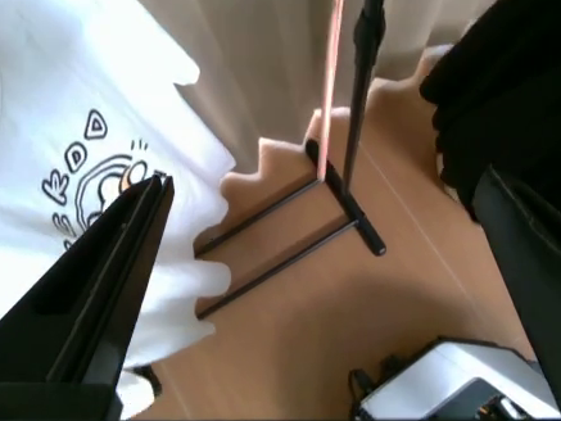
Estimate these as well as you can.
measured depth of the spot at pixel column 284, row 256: 121.1 cm
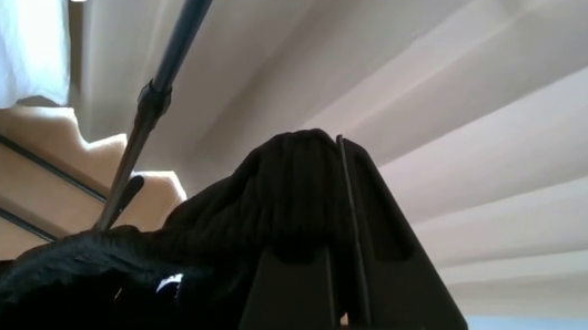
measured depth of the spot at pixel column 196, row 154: 103.7 cm
